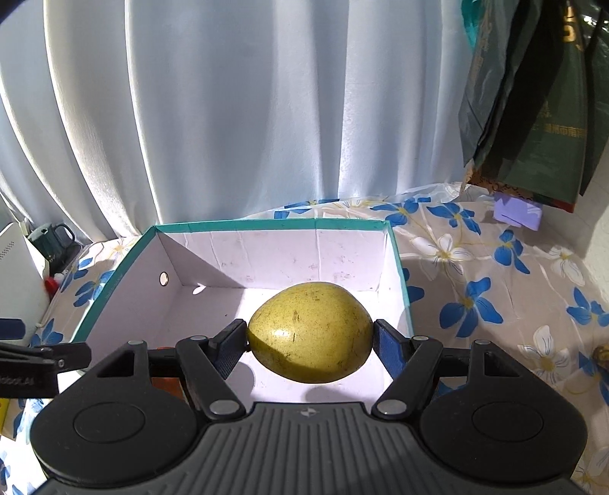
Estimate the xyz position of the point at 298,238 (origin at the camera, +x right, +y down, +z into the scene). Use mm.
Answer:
(-11, -20, 315)

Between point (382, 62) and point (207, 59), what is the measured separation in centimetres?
26.8

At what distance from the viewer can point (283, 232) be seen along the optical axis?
1.022 ft

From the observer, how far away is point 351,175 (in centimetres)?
50.8

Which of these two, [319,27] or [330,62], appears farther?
[330,62]

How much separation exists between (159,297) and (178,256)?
6.1 cm

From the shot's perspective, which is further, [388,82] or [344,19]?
[388,82]

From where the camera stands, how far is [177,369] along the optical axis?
8.2 centimetres

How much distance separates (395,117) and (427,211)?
18.0 centimetres

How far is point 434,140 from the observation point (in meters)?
0.460

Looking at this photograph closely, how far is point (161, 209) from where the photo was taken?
0.473 meters

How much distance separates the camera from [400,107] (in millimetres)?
413

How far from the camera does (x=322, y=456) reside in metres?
0.042

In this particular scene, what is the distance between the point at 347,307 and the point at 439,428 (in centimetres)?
7.9

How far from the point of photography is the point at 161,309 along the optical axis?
0.339 metres

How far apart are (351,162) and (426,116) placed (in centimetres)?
16.5

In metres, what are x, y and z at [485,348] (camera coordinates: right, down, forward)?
(0.059, 0.030, 0.077)

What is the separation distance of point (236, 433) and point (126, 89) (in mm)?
487

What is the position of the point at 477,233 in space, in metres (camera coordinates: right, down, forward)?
(0.293, -0.040, 0.429)

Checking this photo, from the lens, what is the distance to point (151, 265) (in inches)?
12.57

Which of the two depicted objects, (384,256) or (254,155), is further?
(254,155)
